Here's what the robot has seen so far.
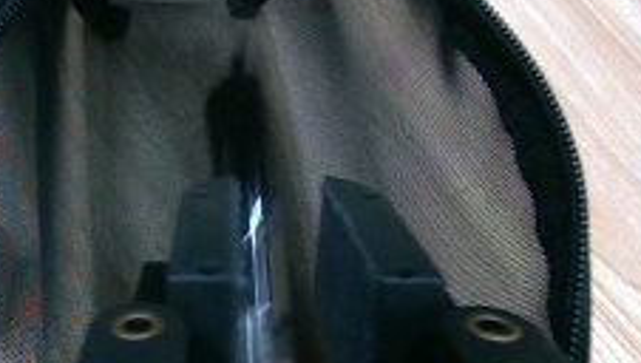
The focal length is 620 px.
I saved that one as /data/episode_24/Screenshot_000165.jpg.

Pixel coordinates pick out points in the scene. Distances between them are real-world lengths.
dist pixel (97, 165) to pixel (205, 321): 9.0 cm
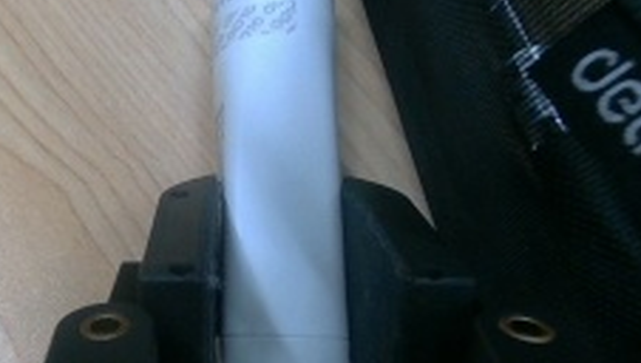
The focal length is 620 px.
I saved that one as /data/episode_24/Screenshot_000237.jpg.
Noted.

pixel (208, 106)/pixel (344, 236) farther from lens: pixel (208, 106)
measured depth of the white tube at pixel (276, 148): 9.6 cm
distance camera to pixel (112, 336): 6.6 cm
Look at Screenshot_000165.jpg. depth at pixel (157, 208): 15.0 cm
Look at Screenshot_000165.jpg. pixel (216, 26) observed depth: 17.9 cm
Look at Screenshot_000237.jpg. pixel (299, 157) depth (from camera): 9.6 cm
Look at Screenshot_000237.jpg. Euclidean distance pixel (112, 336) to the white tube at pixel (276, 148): 4.1 cm
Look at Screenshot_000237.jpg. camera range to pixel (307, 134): 9.7 cm
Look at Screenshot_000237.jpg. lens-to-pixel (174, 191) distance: 9.6 cm
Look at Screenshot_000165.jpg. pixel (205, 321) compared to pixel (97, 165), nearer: pixel (205, 321)
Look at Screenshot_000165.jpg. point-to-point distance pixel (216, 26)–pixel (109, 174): 5.7 cm
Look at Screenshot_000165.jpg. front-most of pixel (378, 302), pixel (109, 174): pixel (378, 302)
